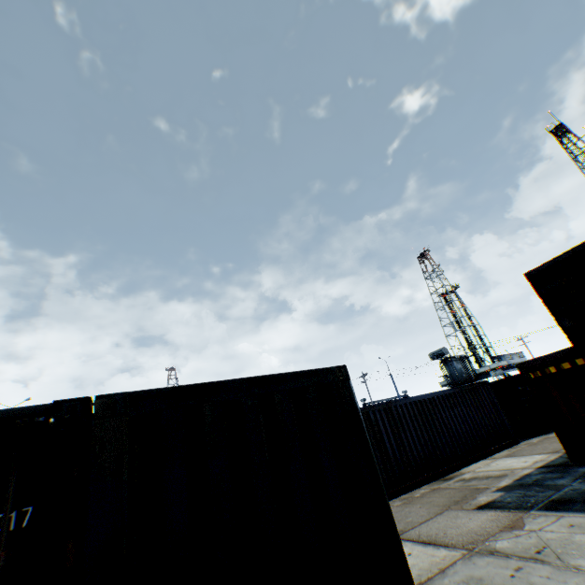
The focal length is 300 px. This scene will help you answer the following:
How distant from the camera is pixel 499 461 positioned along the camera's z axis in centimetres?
1157

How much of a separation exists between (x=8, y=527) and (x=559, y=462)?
514 inches

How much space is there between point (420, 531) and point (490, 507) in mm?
1819

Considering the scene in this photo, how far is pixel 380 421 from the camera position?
1152 cm

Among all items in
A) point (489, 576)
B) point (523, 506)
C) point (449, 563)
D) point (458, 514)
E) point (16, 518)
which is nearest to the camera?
point (16, 518)

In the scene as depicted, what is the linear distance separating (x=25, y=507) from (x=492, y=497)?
9720 mm

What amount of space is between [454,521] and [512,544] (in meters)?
1.88

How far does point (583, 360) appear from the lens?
28.6 feet

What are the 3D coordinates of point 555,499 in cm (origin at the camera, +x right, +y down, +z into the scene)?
(572, 453, 647)

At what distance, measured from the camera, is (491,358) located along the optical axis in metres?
53.6

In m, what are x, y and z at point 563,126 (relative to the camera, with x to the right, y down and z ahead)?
(40.83, -24.82, 44.77)

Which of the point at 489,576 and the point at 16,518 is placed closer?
the point at 16,518

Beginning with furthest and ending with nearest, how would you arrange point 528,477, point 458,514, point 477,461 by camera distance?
point 477,461 > point 528,477 > point 458,514

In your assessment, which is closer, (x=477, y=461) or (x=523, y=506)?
(x=523, y=506)

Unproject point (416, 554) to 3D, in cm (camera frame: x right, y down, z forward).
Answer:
(234, 497, 564)

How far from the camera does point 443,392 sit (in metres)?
13.7

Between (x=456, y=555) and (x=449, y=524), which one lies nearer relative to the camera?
(x=456, y=555)

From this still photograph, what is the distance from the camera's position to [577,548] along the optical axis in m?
4.46

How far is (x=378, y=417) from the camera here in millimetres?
11590

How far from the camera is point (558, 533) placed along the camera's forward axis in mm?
5040

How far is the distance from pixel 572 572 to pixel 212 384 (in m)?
5.40

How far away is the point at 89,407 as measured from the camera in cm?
240

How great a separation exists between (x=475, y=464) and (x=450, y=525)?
6.97 m
